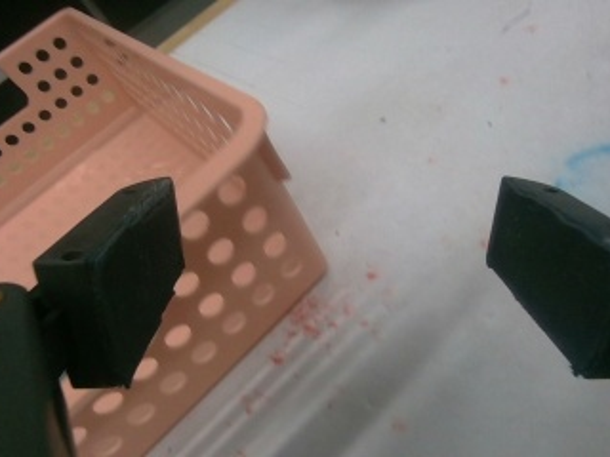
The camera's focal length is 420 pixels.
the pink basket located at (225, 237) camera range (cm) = 13.0
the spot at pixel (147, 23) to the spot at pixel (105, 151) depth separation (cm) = 119.7
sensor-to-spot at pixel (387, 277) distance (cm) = 16.6
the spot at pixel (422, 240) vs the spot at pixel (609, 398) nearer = spot at pixel (609, 398)
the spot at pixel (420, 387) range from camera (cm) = 13.7
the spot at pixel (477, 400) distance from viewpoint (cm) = 12.8
